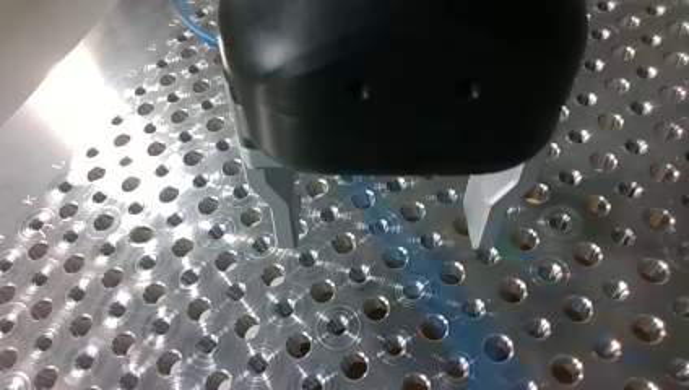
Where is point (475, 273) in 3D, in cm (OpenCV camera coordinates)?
(4.3, 2.2, 16.9)

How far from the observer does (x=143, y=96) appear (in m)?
0.245

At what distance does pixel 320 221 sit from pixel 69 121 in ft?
0.479

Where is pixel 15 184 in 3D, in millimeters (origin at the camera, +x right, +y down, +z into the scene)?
(-153, -12, 226)

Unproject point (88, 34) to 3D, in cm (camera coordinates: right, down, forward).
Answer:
(-14.8, -9.9, 28.1)

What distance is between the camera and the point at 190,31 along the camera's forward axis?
26.6 cm

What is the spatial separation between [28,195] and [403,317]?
0.176 meters

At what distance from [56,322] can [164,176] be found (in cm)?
7.1

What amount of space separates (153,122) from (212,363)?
0.407 ft

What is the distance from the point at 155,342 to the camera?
0.174 m

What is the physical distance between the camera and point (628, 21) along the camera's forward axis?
219 millimetres

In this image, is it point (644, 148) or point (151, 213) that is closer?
point (644, 148)

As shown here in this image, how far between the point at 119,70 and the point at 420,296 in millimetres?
199

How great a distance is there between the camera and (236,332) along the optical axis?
0.171m

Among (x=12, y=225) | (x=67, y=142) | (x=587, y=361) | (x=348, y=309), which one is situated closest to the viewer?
(x=587, y=361)

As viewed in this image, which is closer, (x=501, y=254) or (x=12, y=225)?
(x=501, y=254)

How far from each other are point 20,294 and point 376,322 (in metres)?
0.141

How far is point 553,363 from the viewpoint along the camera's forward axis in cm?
15.0

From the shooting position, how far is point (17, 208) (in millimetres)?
218

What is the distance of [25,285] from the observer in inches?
7.70

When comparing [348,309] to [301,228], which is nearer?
[348,309]

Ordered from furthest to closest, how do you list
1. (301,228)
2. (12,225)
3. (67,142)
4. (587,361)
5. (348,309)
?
1. (67,142)
2. (12,225)
3. (301,228)
4. (348,309)
5. (587,361)

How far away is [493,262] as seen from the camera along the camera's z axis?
170 mm
